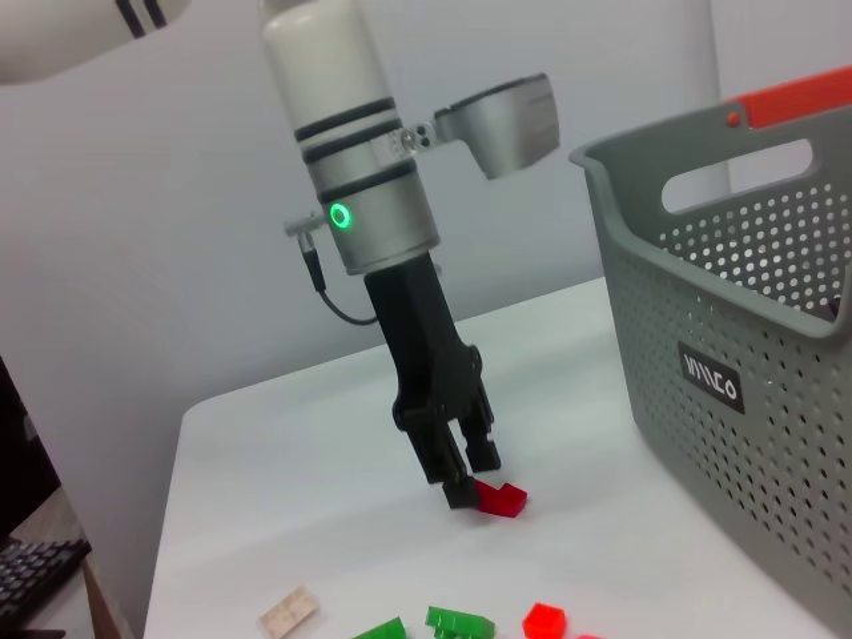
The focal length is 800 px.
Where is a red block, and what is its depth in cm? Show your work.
Location: (549, 619)
Edges: (523, 621), (566, 621)
Size in the image = 566 - 523 = 43 px
Actual size ≈ 2.0 cm
Distance = focal length * actual size / size in the image = 800 * 2.0 / 43 = 37.2 cm
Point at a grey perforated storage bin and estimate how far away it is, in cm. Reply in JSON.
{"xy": [735, 346], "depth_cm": 35.0}
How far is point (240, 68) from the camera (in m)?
0.734
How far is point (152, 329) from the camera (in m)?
0.788
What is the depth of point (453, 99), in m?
0.788
